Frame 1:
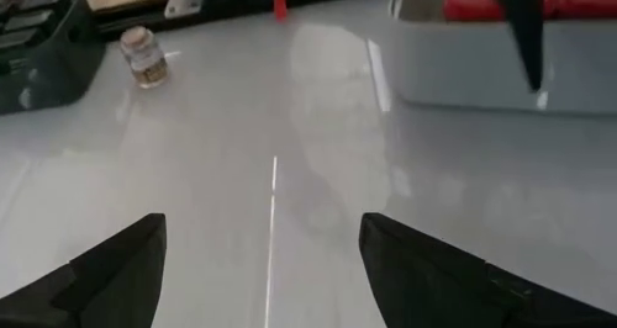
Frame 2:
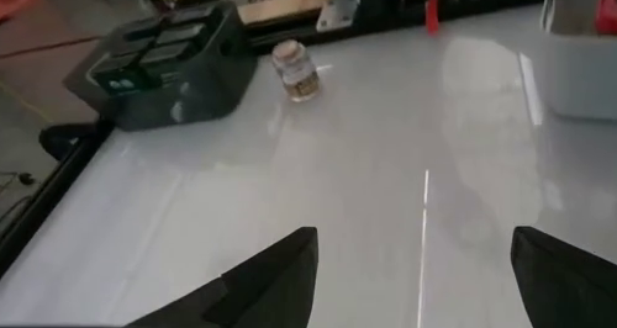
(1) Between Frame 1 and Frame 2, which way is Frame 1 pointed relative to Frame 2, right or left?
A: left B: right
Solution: B
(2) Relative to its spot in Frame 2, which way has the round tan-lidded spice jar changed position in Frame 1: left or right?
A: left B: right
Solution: A
